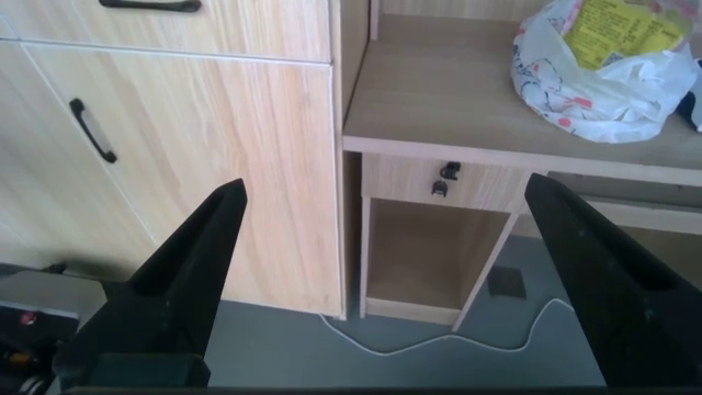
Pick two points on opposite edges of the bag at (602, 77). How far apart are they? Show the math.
True size ≈ 25.2 cm
Opposite edges: (513, 42), (675, 106)
Apparent size = √((675 − 513)² + (106 − 42)²) = 174 px
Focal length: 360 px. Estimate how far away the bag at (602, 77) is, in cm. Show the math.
Depth = focal length × true size ÷ apparent size = 360 × 25.2 ÷ 174 = 52.1 cm
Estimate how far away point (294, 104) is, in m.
0.515
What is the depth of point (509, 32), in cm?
75.1
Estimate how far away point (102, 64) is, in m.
0.506
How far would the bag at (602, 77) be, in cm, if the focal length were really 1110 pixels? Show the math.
Depth = focal length × true size ÷ apparent size = 1110 × 25.2 ÷ 174 = 160.8 cm
